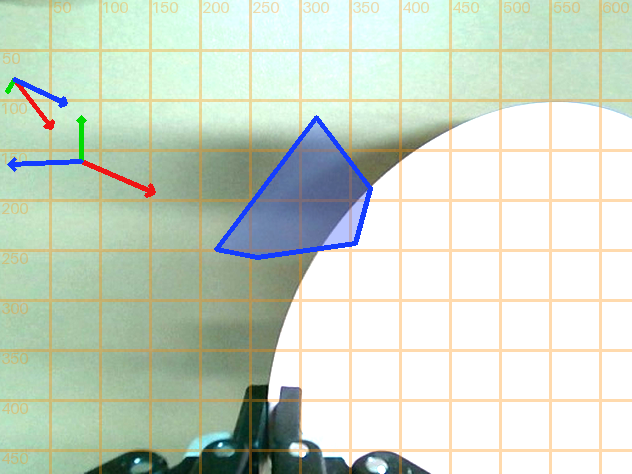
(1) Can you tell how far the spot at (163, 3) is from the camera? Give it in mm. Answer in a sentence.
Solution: The spot at (163, 3) sits about 185 mm away.
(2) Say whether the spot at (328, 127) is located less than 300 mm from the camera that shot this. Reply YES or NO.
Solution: YES
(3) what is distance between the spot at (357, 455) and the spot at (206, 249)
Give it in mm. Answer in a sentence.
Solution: I get 108 mm.
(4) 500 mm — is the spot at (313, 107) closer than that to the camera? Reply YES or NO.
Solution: YES
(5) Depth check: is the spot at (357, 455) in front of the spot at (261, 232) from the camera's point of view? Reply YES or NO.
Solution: YES
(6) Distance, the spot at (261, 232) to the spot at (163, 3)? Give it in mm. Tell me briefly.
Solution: Somewhere around 102 mm.
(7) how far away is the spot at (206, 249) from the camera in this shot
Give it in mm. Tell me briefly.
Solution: Depth: 215 mm.
